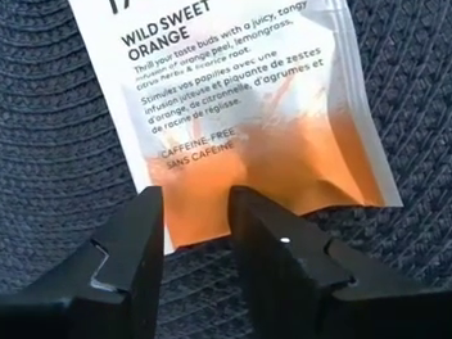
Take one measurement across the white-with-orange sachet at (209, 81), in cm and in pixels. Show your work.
Real size: about 6.8 cm
Endpoints: (110, 110), (356, 39)
Size in pixels = sqrt((356 - 110)^2 + (110 - 39)^2) = 256 px
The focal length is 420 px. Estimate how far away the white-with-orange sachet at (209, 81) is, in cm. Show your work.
Distance from the camera = focal length * real size / size in pixels = 420 * 6.8 / 256 = 11.2 cm
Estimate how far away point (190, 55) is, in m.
0.113
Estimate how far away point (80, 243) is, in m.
0.125
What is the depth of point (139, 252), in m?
0.069
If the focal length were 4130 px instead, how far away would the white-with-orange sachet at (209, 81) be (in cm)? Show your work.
Distance from the camera = focal length * real size / size in pixels = 4130 * 6.8 / 256 = 109.7 cm
